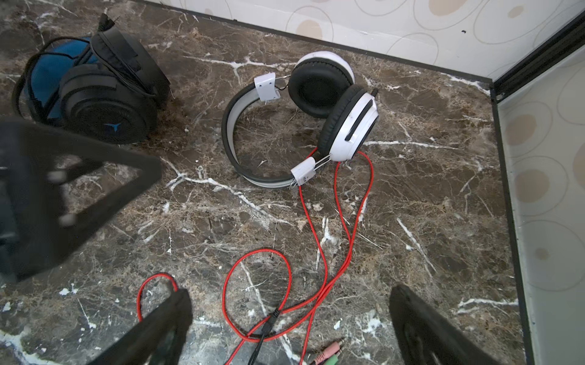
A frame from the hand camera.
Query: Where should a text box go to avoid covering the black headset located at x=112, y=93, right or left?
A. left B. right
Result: B
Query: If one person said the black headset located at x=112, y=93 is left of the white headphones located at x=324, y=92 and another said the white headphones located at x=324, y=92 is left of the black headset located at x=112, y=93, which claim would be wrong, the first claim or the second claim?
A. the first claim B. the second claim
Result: B
